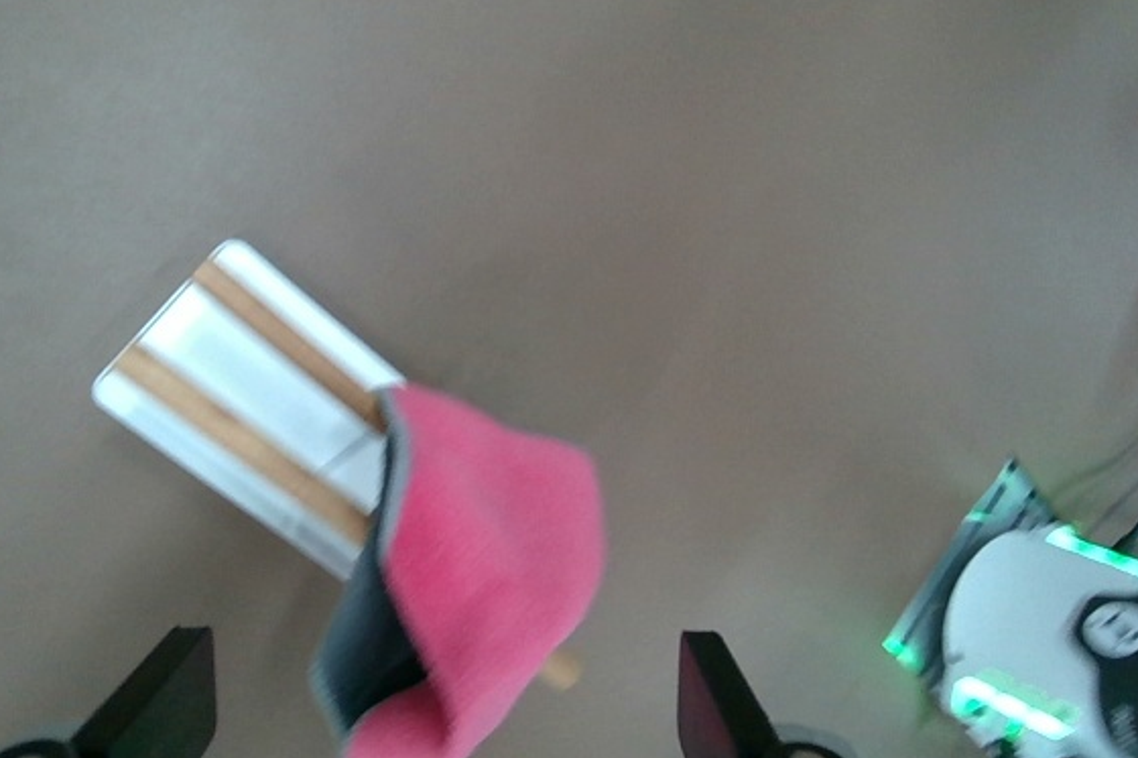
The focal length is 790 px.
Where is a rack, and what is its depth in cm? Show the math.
Location: (228, 381)
Edge pixels: (214, 488), (335, 317)
Size in pixels = √((335 − 214)² + (488 − 317)²) = 209 px
Actual size ≈ 10.8 cm
Distance from the camera = focal length × actual size / size in pixels = 790 × 10.8 / 209 = 40.8 cm
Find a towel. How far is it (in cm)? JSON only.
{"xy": [488, 563], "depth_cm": 30.3}
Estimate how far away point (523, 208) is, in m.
0.470
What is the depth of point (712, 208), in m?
0.522
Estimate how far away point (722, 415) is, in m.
0.530
